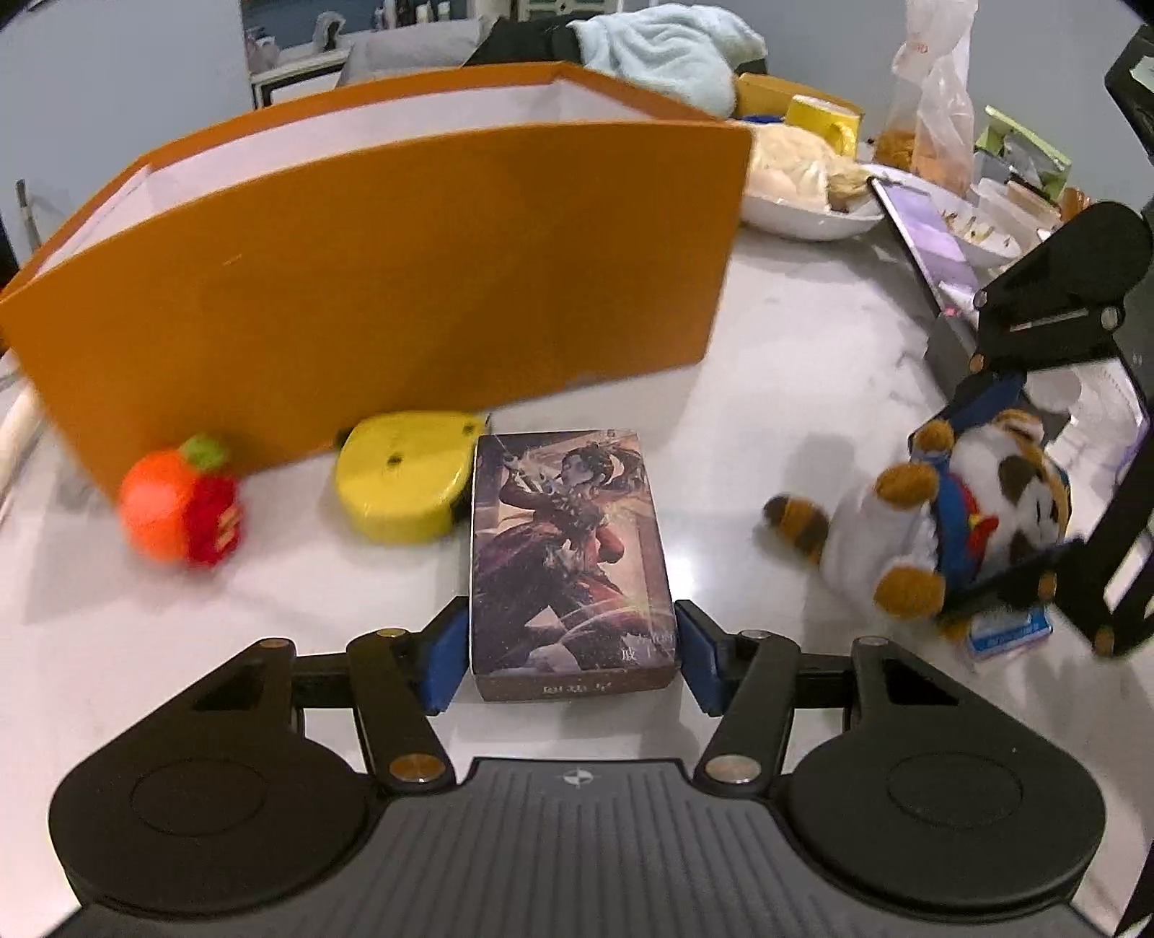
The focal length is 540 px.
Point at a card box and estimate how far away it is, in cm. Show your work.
Pixel: (570, 556)
Opposite edges: (470, 567), (664, 564)
Span in pixels = sqrt((664 - 470)**2 + (567 - 564)**2) = 194 px
Physical span ~ 5.0 cm
Distance from the camera = focal length * physical span / span in pixels = 540 * 5.0 / 194 = 13.9 cm
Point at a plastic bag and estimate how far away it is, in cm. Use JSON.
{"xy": [931, 102], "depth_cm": 34.7}
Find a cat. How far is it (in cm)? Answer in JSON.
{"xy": [953, 520], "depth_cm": 13.6}
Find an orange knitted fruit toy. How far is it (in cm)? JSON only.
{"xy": [177, 502], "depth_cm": 13.9}
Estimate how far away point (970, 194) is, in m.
0.389
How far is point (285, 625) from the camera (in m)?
0.149
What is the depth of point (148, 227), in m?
0.102
